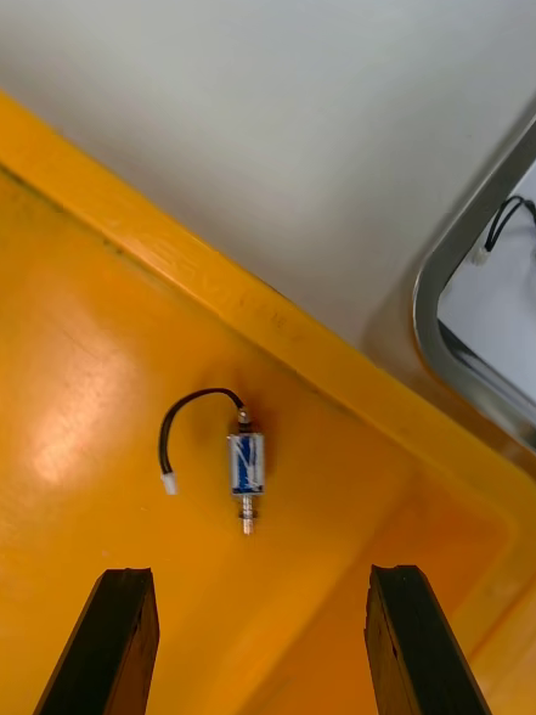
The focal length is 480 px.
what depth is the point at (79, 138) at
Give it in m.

Roughly 0.196 m.

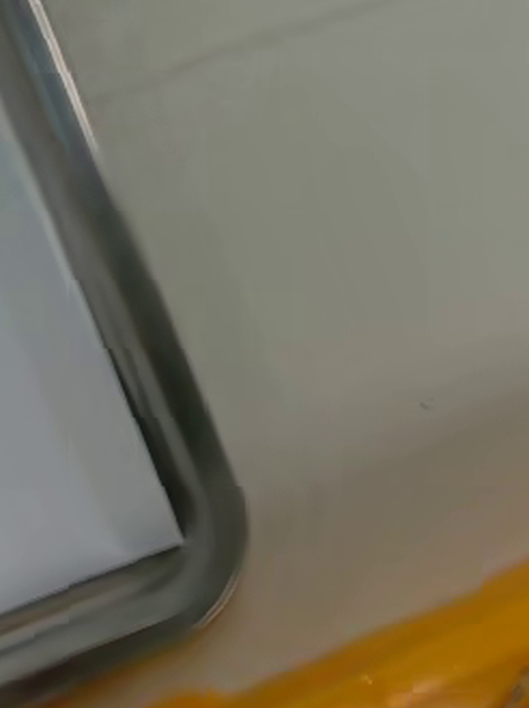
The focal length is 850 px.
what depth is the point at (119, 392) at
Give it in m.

Roughly 0.293 m.

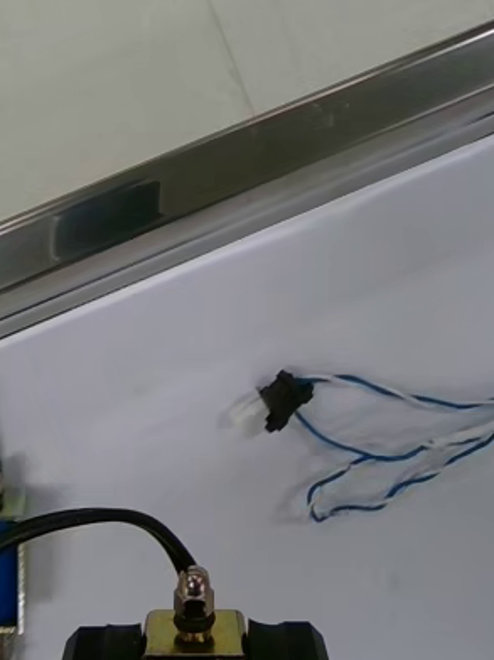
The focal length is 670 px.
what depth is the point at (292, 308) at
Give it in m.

Roughly 0.161 m.

